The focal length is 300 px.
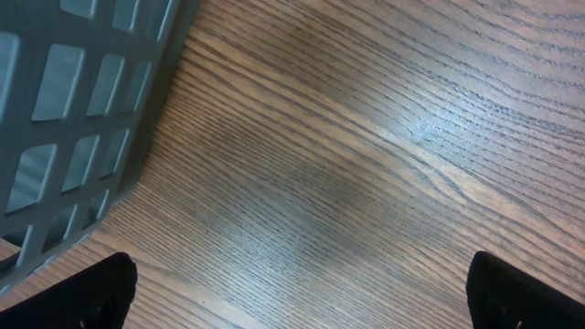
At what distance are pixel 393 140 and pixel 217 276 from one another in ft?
0.508

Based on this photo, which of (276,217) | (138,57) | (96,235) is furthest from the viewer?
(96,235)

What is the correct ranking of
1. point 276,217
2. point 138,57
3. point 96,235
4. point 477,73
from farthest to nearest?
1. point 96,235
2. point 276,217
3. point 477,73
4. point 138,57

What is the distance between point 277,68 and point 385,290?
0.524 feet

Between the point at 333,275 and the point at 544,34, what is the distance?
7.29 inches

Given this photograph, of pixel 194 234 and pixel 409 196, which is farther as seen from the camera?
pixel 194 234

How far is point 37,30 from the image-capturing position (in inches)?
3.31

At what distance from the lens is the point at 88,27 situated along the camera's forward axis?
0.100 m

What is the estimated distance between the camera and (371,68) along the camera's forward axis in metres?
0.174

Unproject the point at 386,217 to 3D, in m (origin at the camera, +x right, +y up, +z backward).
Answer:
(0.058, -0.033, -0.187)

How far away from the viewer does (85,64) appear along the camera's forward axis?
10.7 cm

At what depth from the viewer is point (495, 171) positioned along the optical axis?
0.565ft

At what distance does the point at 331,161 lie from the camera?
0.187m

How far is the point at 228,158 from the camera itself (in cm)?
19.8

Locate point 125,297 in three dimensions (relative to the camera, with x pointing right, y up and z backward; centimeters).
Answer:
(-5.1, -4.0, -8.8)

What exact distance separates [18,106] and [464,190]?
0.208 meters

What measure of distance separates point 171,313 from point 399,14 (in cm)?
26.1

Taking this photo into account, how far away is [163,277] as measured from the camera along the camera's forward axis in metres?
0.223

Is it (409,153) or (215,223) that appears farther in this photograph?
(215,223)

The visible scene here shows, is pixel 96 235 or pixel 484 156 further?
pixel 96 235

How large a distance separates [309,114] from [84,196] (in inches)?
5.05

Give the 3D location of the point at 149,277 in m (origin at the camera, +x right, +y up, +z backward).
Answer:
(-0.111, -0.086, -0.226)

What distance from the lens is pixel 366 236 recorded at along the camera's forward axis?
0.628 feet
